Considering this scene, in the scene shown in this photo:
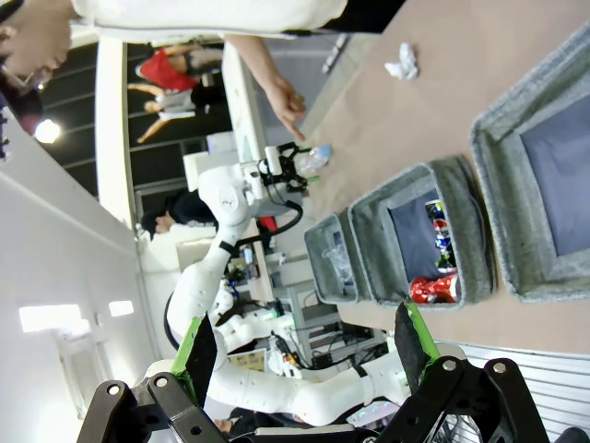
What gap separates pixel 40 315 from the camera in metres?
2.10

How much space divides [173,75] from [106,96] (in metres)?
1.86

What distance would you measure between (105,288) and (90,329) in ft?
2.79

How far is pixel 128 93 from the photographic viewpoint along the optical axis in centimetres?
516.1

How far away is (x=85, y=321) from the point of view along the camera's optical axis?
288.3 centimetres

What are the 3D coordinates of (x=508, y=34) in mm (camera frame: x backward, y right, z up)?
(-315, 274, 247)

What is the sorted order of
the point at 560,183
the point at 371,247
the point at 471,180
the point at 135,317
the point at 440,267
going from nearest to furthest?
the point at 560,183, the point at 471,180, the point at 440,267, the point at 371,247, the point at 135,317

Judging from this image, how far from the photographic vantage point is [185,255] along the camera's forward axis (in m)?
5.96

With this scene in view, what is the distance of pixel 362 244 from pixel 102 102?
5.67 metres

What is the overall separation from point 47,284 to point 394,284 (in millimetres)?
2936

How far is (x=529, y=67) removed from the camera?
0.997 ft

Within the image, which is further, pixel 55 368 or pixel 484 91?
pixel 55 368

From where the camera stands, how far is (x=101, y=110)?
15.609ft

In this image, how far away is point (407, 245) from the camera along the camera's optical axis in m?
0.65

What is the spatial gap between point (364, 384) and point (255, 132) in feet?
4.82

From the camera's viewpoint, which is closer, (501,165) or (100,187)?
(501,165)

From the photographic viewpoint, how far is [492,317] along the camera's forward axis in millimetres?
451

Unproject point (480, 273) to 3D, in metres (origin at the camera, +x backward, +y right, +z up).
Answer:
(-0.422, 0.264, -0.064)

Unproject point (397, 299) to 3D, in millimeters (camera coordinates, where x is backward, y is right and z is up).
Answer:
(-664, 215, -146)

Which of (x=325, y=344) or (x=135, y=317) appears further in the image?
(x=135, y=317)

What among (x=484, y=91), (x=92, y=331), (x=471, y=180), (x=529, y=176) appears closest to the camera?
(x=529, y=176)

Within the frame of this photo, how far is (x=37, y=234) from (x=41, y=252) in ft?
0.53

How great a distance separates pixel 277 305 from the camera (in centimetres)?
277.7
